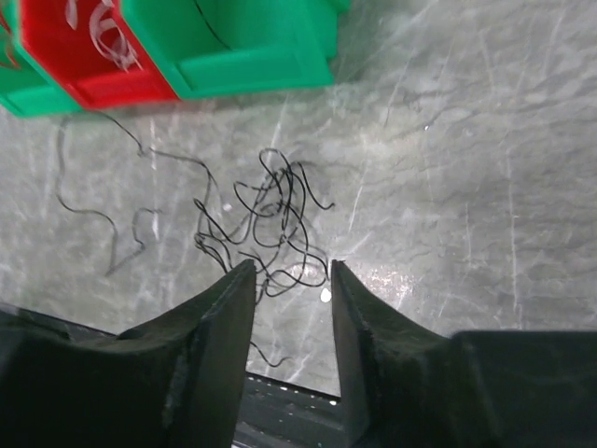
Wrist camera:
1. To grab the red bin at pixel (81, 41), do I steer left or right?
Confirmed: left.
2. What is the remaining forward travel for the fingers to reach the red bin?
Still 22.9 cm.
